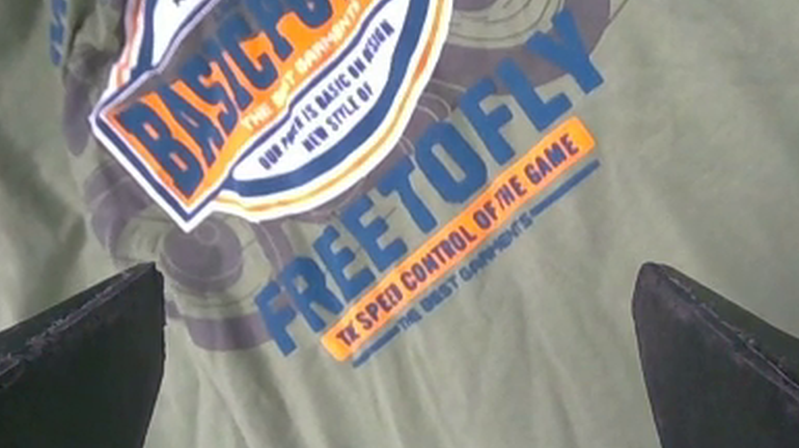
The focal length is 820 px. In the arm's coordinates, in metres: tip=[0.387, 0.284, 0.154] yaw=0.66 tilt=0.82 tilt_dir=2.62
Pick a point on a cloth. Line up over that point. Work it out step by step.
Cloth: at (399, 15)
Spot straight below the gripper: (568, 190)
Offset right in the picture ≈ -0.059 m
Offset up in the picture ≈ 0.059 m
Picture right, in the arm's axes = (cos(yaw), sin(yaw)) = (cos(0.66), sin(0.66)) = (0.790, 0.613)
Picture up, in the arm's axes = (-sin(yaw), cos(yaw)) = (-0.613, 0.790)
Move = offset right × picture right + offset up × picture up = -0.059 × (0.790, 0.613) + 0.059 × (-0.613, 0.790) = (-0.083, 0.010) m
New position = tip + move = (0.387, 0.284) + (-0.083, 0.010) = (0.304, 0.294) m
Distance to move = √((-0.083)² + 0.010²) = 0.084 m
Lined up before the move (within 0.02 m)? 0.084 ≥ 0.02, so no
